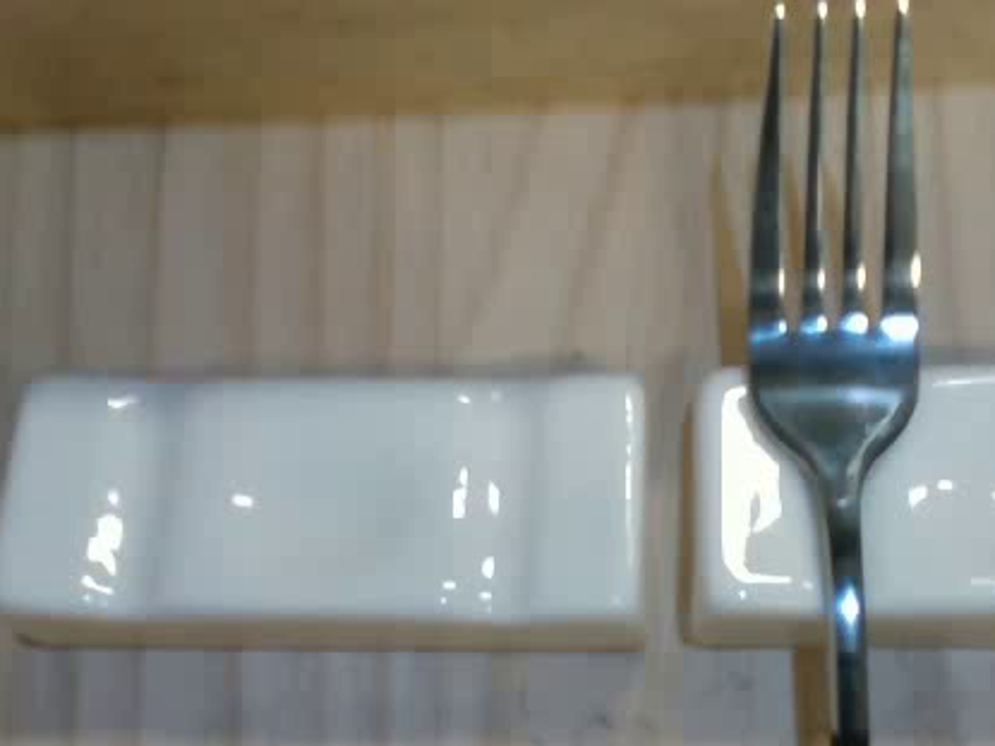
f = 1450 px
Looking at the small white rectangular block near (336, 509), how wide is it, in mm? Just about 44 millimeters.
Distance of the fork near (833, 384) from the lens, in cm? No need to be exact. Close to 22 centimeters.
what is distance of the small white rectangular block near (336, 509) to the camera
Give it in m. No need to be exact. Somewhere near 0.23 meters.
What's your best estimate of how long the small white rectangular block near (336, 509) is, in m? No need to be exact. close to 0.10 meters
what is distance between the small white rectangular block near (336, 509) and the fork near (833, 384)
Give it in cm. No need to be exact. About 8 centimeters.
